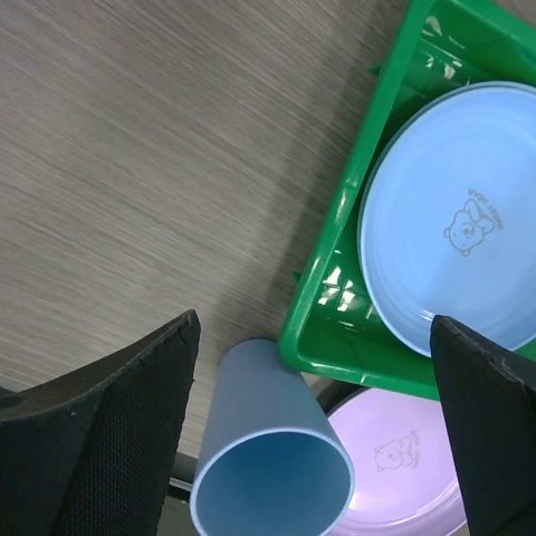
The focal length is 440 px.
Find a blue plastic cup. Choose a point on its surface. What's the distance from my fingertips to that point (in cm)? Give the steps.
Where the fingertips would meet: pixel (319, 324), depth ≈ 14.9 cm
Blue plastic cup: pixel (275, 468), depth ≈ 28.7 cm
Forward = object depth − fingertip depth = 28.7 − 14.9 = 13.8 cm
Right of the fingertips ≈ -3.2 cm
Down from the fingertips ≈ 11.2 cm
Total distance = √(forward² + right² + down²) = √(13.8² + (-3.2)² + 11.2²) = 18.1 cm
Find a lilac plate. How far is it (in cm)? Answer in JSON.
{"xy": [391, 432], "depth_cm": 39.2}
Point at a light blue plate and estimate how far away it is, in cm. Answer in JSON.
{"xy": [480, 214], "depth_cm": 34.3}
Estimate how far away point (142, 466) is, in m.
0.102
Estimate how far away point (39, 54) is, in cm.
25.3
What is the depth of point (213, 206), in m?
0.302
